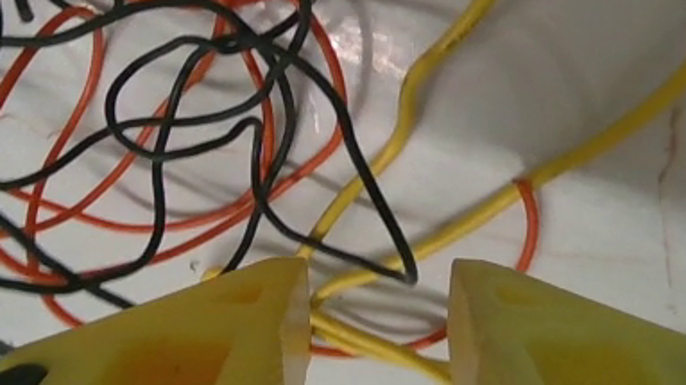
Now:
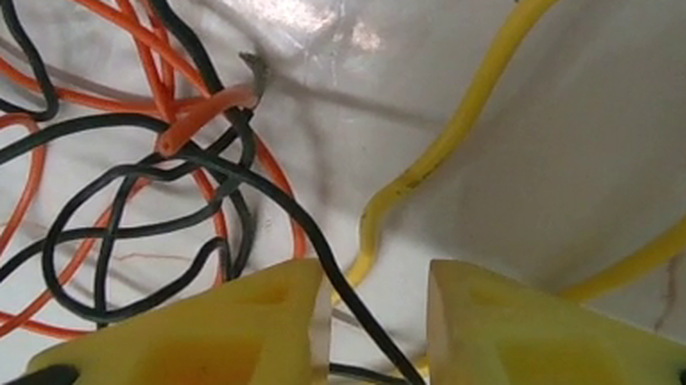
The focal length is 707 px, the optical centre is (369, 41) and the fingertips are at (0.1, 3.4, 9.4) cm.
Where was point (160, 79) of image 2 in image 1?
out of view
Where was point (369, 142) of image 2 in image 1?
[409, 21]
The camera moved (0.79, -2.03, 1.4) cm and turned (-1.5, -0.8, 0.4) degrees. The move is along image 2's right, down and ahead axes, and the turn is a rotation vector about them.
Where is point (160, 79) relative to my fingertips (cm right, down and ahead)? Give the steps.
In image 1: out of view, so can't triangulate
Estimated depth ~ 10.6 cm
Right of the camera = (x - centre x) * depth / focal length = (160 - 369) * 10.6 / 707 = -3.1 cm
Down from the camera = (y - centre y) * depth / focal length = (79 - 41) * 10.6 / 707 = 0.6 cm
From the fingertips = (right, down, depth) - fingertips = (-3.1, 0.6, 10.6) - (0.1, 3.4, 9.4) = (-3.2, -2.8, 1.2) cm
If I closed now, would that point be between the fingertips? no
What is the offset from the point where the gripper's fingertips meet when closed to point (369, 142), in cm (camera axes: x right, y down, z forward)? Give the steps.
In image 1: (409, 21)
Lens distortion: small
With the camera's turn undone = (409, 21) rotated by (1.5, 0.8, -0.4) degrees = (419, 2)
Shift in y = 2 - 142 = -140 px
Pixels from centre = 2 - 41 = -39 px
Depth = (focal length * move down - pixels from centre * move ahead) / shift = (707 * (-2.03) - (-39) * 1.4) / (-140) = (-1435.21 - (-54.6)) / (-140) = -1380.61 / (-140) = 9.9 cm
Right of the camera = (x - centre x) * depth / focal length = (369 - 369) * 9.9 / 707 = 0.0 cm
Down from the camera = (y - centre y) * depth / focal length = (142 - 41) * 9.9 / 707 = 1.4 cm
From the fingertips = (right, down, depth) - fingertips = (0.0, 1.4, 9.9) - (0.1, 3.4, 9.4) = (-0.1, -2.0, 0.5) cm
If I closed now, would that point be between the fingertips? maybe
